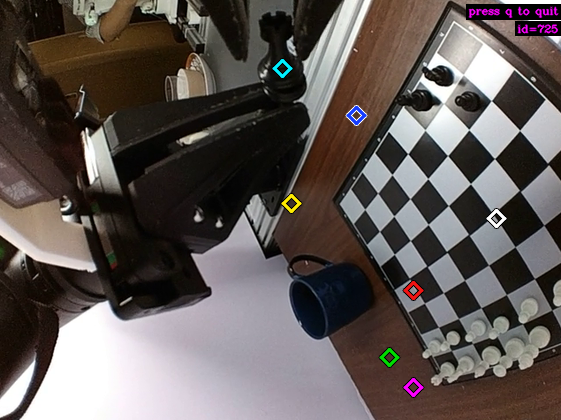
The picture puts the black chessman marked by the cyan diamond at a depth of 10 cm.
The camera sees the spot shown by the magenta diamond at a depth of 34 cm.
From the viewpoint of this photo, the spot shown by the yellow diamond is 52 cm away.
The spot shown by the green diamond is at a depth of 38 cm.
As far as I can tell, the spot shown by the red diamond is 30 cm from the camera.
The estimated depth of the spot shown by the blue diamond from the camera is 33 cm.
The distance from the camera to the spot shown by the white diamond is 20 cm.
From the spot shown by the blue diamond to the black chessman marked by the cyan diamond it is 26 cm.
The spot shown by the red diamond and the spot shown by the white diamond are 13 cm apart.
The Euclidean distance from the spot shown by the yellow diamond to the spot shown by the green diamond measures 30 cm.
